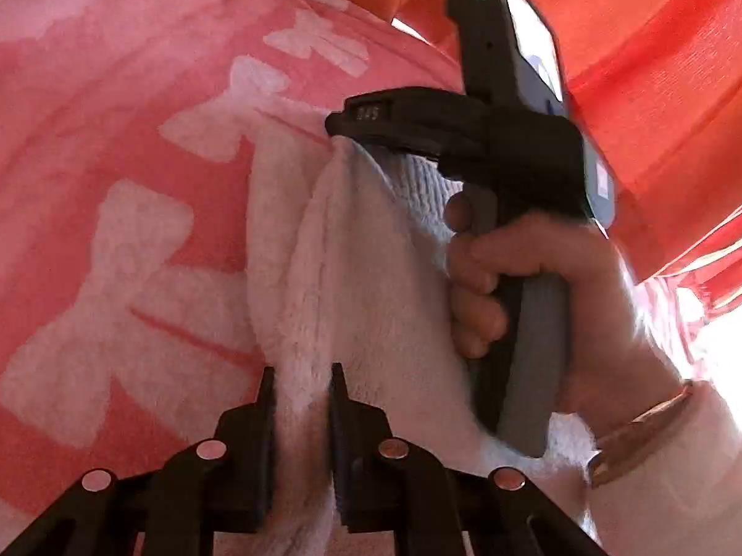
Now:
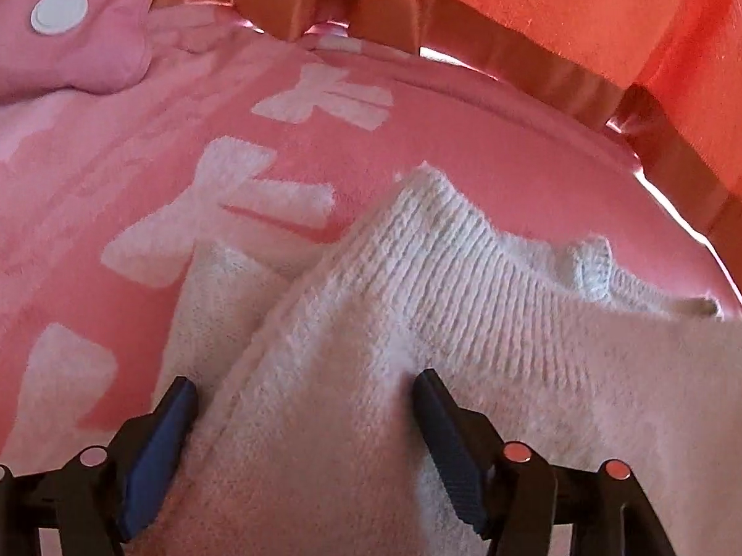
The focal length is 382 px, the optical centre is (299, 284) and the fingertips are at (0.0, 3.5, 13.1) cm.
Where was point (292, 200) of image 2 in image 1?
[307, 116]
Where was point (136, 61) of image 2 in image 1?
out of view
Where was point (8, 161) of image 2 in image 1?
[39, 39]
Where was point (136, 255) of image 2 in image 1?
[194, 135]
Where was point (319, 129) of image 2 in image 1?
[316, 66]
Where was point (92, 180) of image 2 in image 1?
[136, 68]
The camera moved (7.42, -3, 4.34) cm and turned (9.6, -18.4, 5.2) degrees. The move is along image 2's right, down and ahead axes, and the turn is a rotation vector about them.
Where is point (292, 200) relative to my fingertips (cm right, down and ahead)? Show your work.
Match in image 1: (307, 116)
Lens distortion: small
Without the rotation = (307, 116) rotated by (-9.6, 18.4, -5.2) degrees = (418, 176)
Disparity in x = 418 − 292 = 126 px
Pixels from centre = 418 − 299 = 119 px
Depth = (focal length × move right − pixels from centre × move ahead) ÷ disparity = (382 × 7.42 − 119 × 4.34) ÷ 126 = (2834.44 − 516.46) ÷ 126 = 2317.98 ÷ 126 = 18.4 cm
Right of the camera = (x − centre x) × depth ÷ focal length = (292 − 299) × 18.4 ÷ 382 = -0.3 cm
Down from the camera = (y − centre y) × depth ÷ focal length = (200 − 284) × 18.4 ÷ 382 = -4.0 cm
From the fingertips = (right, down, depth) − fingertips = (-0.3, -4.0, 18.4) − (0.0, 3.5, 13.1) = (-0.3, -7.5, 5.3) cm
Between the fingers? no
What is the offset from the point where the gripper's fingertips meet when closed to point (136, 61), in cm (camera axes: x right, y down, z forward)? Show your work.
Match in image 1: out of view, so can't triangulate
Depth ≈ 23.7 cm
Right of the camera ≈ -12.6 cm
Down from the camera ≈ -17.2 cm
From the fingertips = (right, down, depth) − fingertips = (-12.6, -17.2, 23.7) − (0.0, 3.5, 13.1) = (-12.6, -20.7, 10.6) cm
Between the fingers? no
